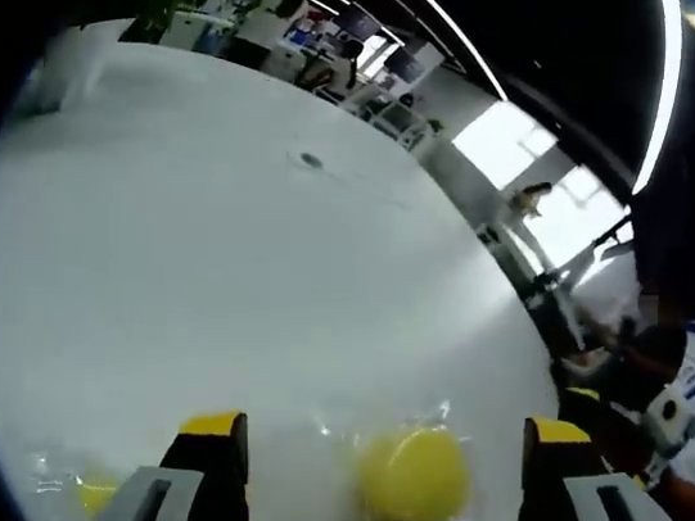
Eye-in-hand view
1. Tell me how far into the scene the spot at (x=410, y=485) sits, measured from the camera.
It's about 11.6 cm away.
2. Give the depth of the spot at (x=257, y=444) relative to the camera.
Its depth is about 12.6 cm.
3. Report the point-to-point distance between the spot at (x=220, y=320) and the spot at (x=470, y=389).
Straight line: 28.6 cm.
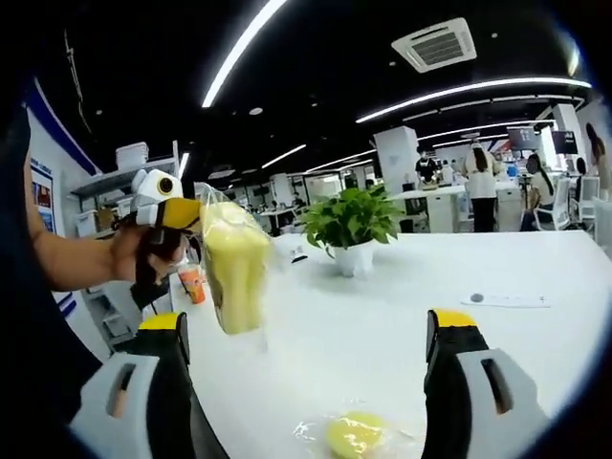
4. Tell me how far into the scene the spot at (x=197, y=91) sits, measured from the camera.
It's about 207.8 cm away.
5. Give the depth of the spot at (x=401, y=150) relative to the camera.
Its depth is about 501.7 cm.
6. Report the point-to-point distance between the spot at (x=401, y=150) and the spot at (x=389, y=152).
Straight line: 36.5 cm.
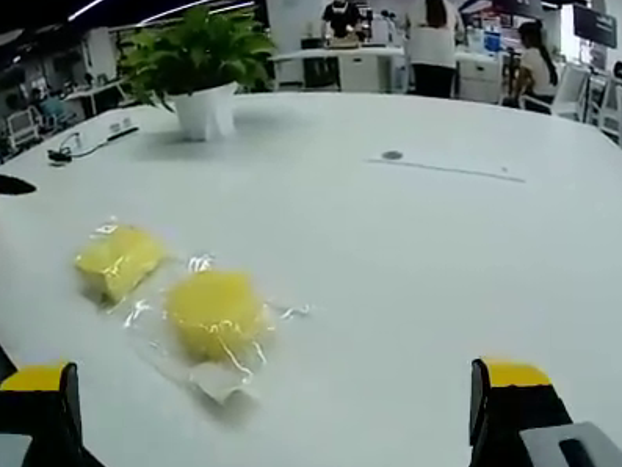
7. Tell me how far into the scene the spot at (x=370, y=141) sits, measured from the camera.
It's about 65.2 cm away.
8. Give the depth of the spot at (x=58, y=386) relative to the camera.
Its depth is about 7.2 cm.
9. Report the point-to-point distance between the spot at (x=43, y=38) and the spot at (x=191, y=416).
Straight line: 719.6 cm.
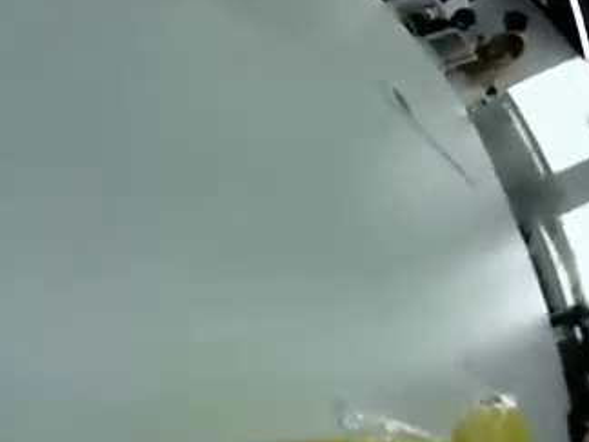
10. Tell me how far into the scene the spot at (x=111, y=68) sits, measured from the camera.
It's about 15.6 cm away.
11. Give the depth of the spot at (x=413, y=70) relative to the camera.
Its depth is about 69.4 cm.
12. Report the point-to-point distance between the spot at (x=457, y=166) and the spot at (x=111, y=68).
Straight line: 56.3 cm.
